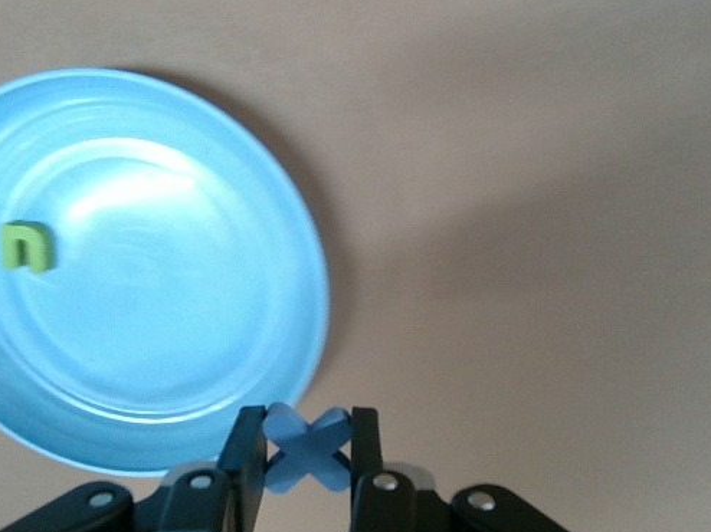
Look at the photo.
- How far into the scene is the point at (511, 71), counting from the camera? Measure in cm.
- about 24.4 cm
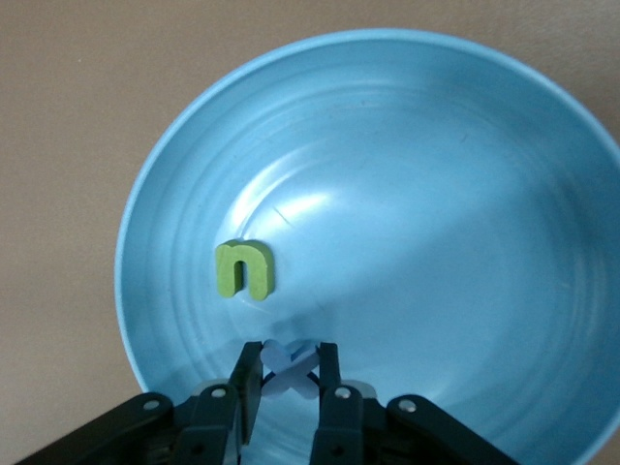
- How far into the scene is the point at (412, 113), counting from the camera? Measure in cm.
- about 14.0 cm
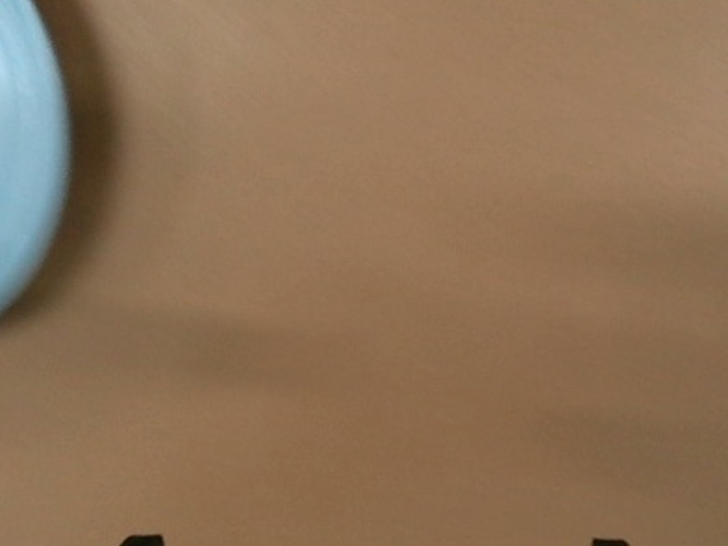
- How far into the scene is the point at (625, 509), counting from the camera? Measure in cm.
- about 31.8 cm
